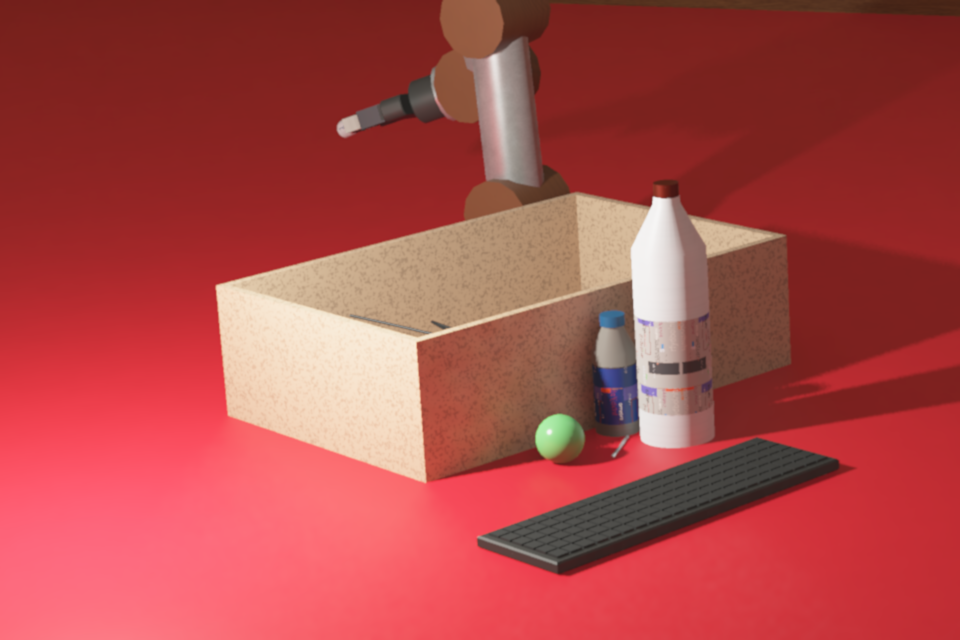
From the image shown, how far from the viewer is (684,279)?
3357 millimetres

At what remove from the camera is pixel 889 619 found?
9.372ft

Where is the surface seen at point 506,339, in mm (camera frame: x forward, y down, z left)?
(3388, 23, -31)

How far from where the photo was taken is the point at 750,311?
3643 mm

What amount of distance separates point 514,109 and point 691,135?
3.562 ft

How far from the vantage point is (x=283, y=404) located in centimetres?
354.3

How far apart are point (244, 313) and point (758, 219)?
45.17 inches

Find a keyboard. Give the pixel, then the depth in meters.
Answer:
(656, 505), 3.171 meters

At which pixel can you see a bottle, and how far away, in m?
[615, 378], 3.445 m

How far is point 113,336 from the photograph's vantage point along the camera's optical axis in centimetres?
403.8

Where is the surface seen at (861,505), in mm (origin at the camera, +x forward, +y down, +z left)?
(3179, 204, -419)

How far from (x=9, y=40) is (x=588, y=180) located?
212.3 centimetres

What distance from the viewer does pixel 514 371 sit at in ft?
11.171

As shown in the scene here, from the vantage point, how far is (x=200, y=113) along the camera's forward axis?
217.47 inches

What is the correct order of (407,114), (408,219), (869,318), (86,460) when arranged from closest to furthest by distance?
(86,460), (869,318), (407,114), (408,219)

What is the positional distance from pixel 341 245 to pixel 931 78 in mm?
1457

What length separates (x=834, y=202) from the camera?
4.522m

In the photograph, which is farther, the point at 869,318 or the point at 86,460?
the point at 869,318

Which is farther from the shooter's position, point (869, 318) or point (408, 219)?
point (408, 219)
